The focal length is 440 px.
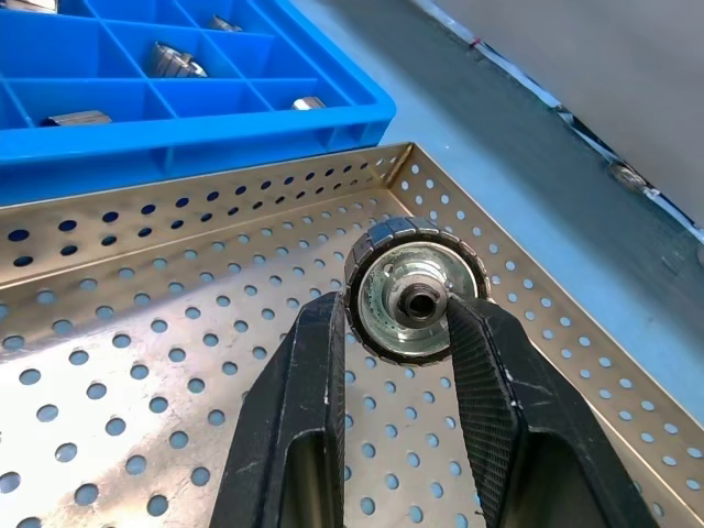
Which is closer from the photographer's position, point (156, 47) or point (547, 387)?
point (547, 387)

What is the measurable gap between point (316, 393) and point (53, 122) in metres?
0.17

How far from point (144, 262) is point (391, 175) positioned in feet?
0.56

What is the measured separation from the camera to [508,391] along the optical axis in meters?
0.07

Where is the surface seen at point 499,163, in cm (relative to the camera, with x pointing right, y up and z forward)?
(13.9, 9.2, 39.1)

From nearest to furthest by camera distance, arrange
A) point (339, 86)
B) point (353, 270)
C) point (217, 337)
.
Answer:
point (353, 270) < point (217, 337) < point (339, 86)

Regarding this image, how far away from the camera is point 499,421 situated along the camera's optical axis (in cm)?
6.6

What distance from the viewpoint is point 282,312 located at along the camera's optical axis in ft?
0.66

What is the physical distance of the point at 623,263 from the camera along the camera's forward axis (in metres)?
0.37

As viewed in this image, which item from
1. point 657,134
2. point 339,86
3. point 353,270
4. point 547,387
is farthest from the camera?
point 657,134

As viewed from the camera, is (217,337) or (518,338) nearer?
(518,338)

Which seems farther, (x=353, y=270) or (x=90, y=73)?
(x=90, y=73)

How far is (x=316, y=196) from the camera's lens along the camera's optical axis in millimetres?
253

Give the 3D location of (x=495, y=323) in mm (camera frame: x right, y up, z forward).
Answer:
(28, -11, 80)

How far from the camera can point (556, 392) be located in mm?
65

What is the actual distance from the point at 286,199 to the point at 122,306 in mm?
101

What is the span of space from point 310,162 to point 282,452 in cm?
18.4

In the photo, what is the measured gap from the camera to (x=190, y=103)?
9.03 inches

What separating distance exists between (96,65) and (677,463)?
37.7 centimetres

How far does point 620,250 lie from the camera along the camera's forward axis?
0.38 m

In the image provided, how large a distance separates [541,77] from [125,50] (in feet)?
1.70

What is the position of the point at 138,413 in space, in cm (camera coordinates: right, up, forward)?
(-7.3, -5.2, 15.0)

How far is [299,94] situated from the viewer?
0.27m
